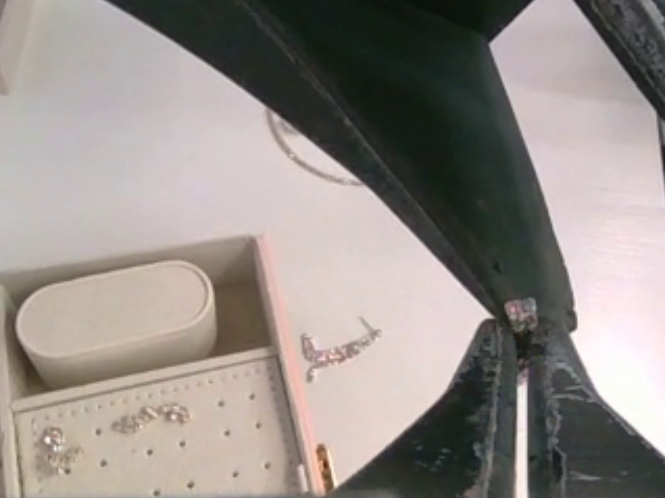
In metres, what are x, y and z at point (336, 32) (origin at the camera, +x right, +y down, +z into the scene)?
(0.001, -0.040, 0.167)

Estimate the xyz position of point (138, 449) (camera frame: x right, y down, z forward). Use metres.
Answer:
(-0.070, 0.075, 0.362)

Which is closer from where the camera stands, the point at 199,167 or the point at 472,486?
the point at 472,486

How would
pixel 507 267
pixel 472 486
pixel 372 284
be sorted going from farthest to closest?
1. pixel 372 284
2. pixel 507 267
3. pixel 472 486

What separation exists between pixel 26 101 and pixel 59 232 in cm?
8.4

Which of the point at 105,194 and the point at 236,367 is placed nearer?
the point at 236,367

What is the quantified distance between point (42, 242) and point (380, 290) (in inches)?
6.58

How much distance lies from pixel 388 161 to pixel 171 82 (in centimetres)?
40.2

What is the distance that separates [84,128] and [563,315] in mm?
407

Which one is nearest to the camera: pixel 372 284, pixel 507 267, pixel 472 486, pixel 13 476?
pixel 472 486

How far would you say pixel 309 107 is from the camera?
16.1cm

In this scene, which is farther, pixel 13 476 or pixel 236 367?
pixel 236 367

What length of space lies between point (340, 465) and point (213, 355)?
90mm

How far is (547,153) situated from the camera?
0.54m

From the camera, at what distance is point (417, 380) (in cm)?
46.0

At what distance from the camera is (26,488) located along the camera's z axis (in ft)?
1.16

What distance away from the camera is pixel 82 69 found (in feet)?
1.76

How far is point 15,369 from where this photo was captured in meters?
0.37

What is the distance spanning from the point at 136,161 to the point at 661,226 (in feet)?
0.99

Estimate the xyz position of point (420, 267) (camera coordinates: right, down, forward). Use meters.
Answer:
(0.049, 0.010, 0.491)

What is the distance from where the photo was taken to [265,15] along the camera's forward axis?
0.16m

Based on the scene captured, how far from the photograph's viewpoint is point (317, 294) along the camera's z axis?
1.574ft

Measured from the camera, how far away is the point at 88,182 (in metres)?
0.50
